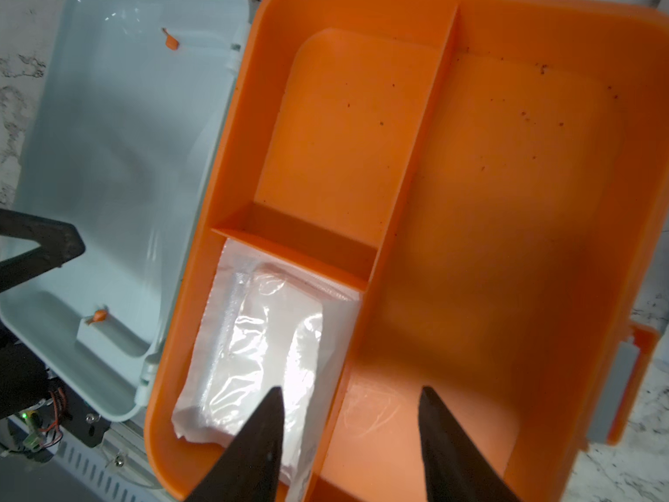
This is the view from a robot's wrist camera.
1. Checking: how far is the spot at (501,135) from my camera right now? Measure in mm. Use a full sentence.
The spot at (501,135) lies at roughly 113 mm from the camera.
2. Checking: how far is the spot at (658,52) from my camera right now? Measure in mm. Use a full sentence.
The spot at (658,52) lies at roughly 83 mm from the camera.
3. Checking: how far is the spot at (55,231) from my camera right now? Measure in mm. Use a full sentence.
The spot at (55,231) lies at roughly 136 mm from the camera.
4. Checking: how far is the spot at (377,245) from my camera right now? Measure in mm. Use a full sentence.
The spot at (377,245) lies at roughly 131 mm from the camera.
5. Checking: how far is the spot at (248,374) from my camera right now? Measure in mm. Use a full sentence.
The spot at (248,374) lies at roughly 147 mm from the camera.
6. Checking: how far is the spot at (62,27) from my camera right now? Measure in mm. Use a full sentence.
The spot at (62,27) lies at roughly 205 mm from the camera.
